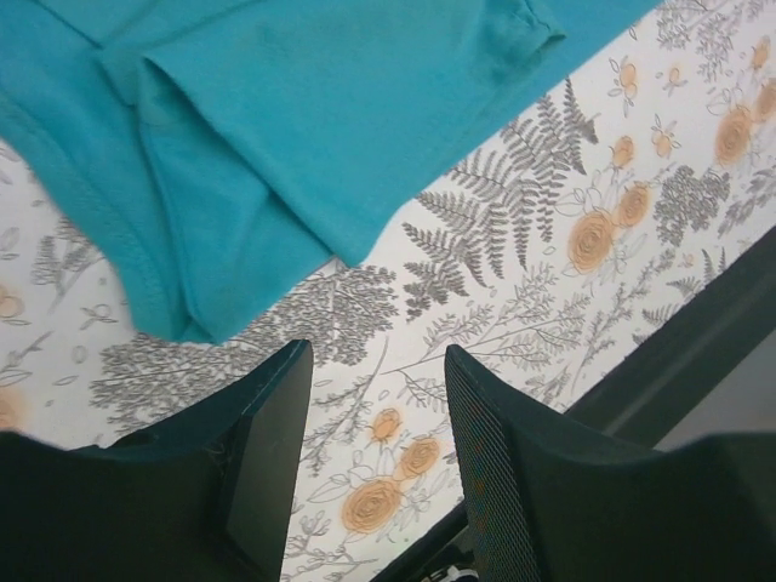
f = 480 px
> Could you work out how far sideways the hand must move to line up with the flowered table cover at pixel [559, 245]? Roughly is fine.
11 cm to the right
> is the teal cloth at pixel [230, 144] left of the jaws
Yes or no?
Yes
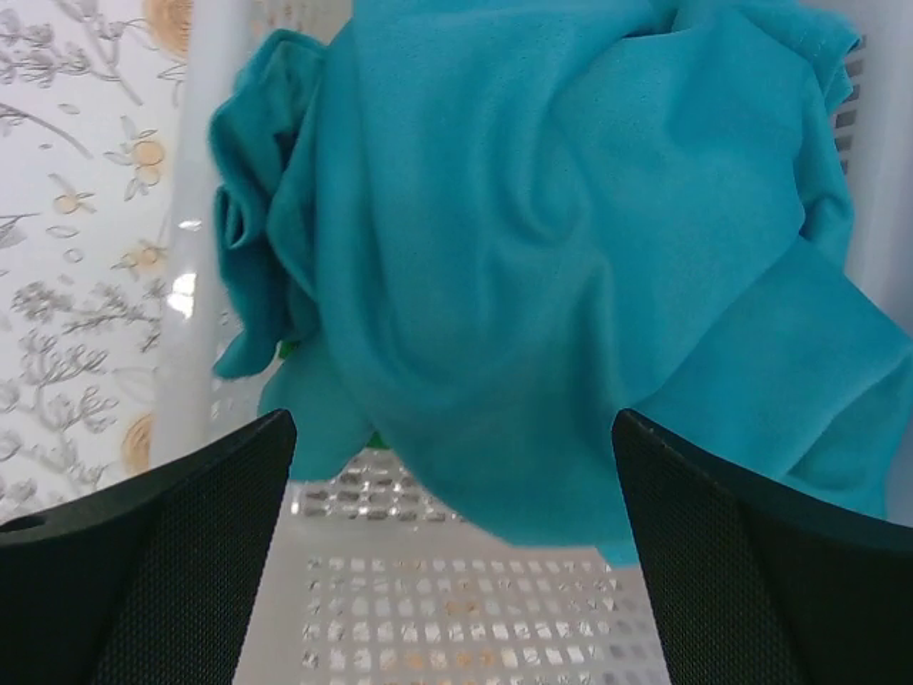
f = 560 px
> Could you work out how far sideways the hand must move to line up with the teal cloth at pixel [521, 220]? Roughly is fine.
2 cm to the right
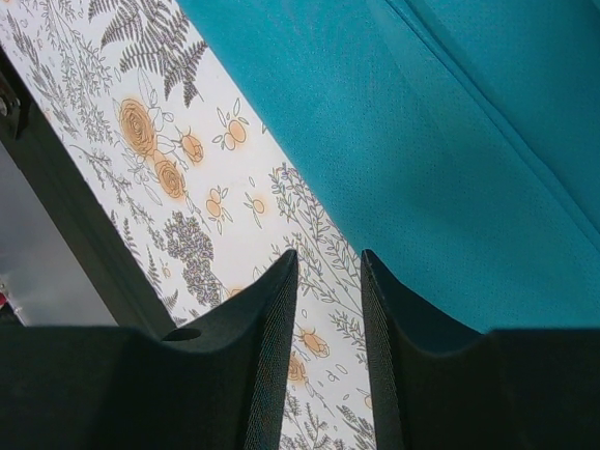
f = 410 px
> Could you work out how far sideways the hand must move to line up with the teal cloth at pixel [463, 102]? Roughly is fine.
5 cm to the right
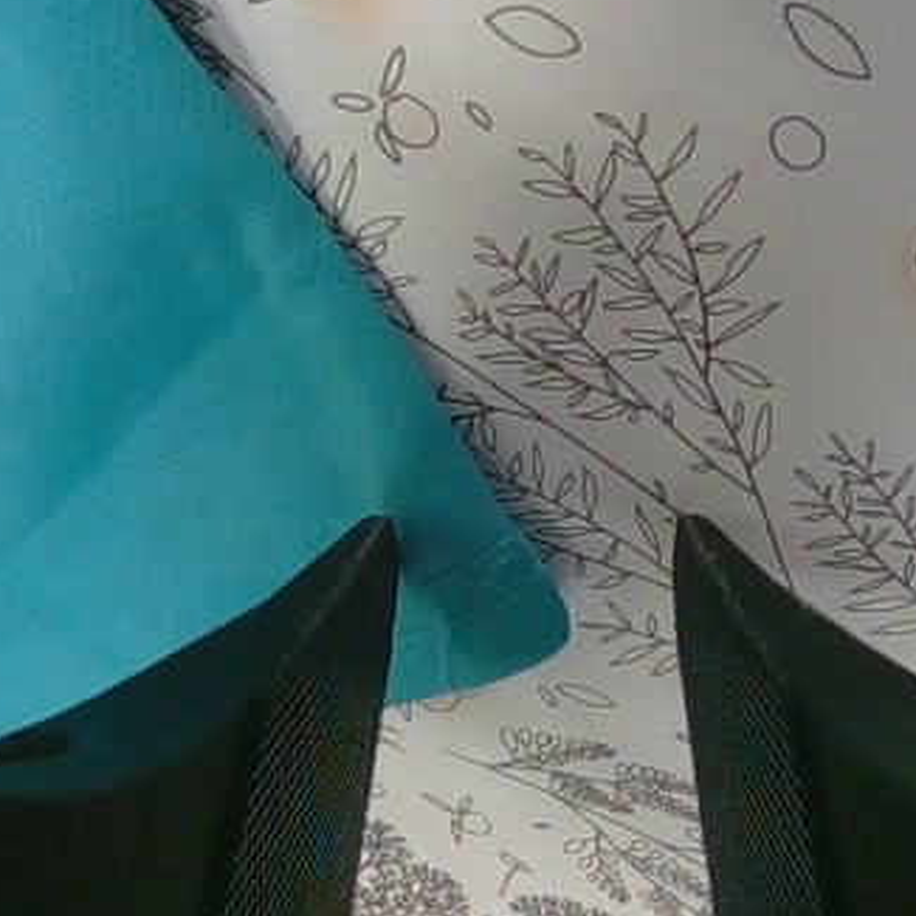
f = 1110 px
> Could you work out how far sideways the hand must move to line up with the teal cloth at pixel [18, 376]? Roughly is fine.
7 cm to the left
